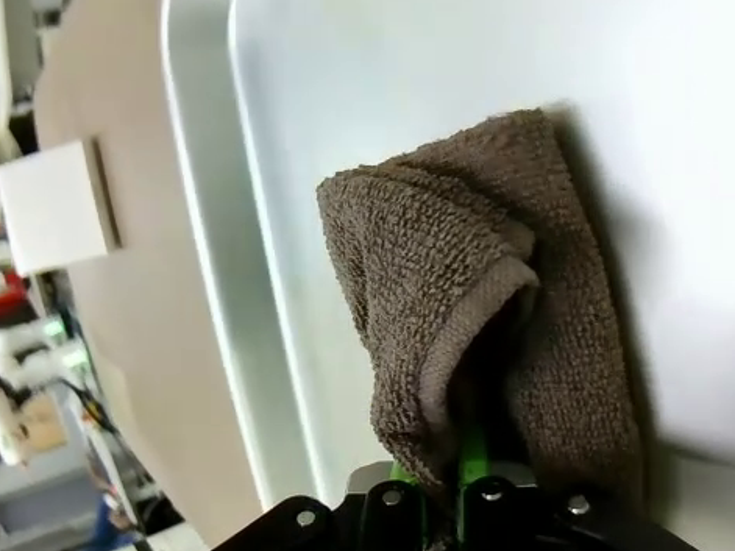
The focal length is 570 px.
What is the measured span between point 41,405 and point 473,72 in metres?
3.190

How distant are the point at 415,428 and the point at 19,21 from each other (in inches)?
69.26

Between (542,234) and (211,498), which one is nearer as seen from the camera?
(542,234)

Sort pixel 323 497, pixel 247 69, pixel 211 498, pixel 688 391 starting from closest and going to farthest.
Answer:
pixel 688 391 < pixel 247 69 < pixel 323 497 < pixel 211 498

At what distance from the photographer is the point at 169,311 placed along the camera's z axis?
1.314ft

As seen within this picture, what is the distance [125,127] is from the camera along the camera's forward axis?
37.5 cm

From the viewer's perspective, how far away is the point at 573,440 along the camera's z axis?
0.358 feet

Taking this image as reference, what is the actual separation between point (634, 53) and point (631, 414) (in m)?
0.073

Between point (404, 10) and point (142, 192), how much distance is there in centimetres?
29.1

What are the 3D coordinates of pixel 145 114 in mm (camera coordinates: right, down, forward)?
(-139, -102, 332)

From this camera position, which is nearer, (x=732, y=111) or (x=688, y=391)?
(x=732, y=111)

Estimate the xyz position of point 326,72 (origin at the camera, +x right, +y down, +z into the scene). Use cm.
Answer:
(-1.3, -6.6, 17.7)

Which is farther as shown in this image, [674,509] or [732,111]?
[674,509]

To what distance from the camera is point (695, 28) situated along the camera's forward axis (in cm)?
8.6

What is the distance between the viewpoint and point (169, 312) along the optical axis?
1.314 ft

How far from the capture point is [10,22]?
1288 millimetres

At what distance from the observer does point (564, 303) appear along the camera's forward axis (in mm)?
109

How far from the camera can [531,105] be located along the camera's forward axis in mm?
121

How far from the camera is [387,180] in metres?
0.119

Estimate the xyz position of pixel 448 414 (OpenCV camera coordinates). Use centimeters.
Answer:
(1.6, 2.7, 11.0)

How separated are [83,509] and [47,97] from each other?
525.6cm

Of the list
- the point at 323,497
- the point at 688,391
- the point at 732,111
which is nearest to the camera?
the point at 732,111
